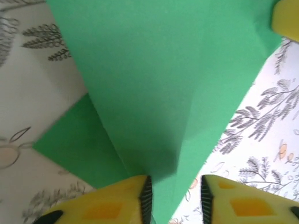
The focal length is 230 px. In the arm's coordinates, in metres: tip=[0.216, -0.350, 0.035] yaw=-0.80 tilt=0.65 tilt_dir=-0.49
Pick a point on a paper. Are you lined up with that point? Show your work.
Paper: at (159, 67)
Going straight down, the gripper lands at: (154, 166)
Offset right in the picture: about 0.002 m
Offset up in the picture: about 0.047 m
Picture right, in the arm's axes = (cos(yaw), sin(yaw)) = (cos(-0.80), sin(-0.80)) = (0.697, -0.717)
Picture up, in the arm's axes = (-sin(yaw), cos(yaw)) = (0.717, 0.697)
Move = offset right * picture right + offset up * picture up = 0.002 * (0.697, -0.717) + 0.047 * (0.717, 0.697) = (0.035, 0.031) m
Goal = tip + move = (0.216, -0.350) + (0.035, 0.031) = (0.251, -0.319) m
Distance to move = sqrt(0.035^2 + 0.031^2) = 0.047 m
Lined up (within 0.02 m)? 0.047 >= 0.02, so no
